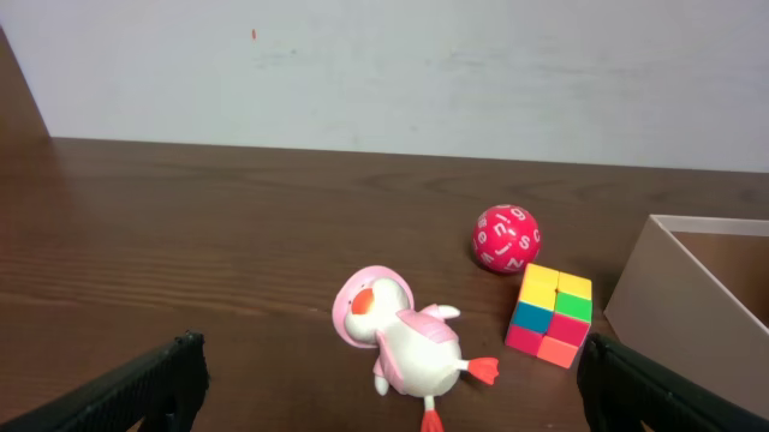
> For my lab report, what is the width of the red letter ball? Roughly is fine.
59 mm
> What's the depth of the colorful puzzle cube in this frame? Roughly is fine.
273 mm
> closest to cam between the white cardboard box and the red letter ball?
the white cardboard box
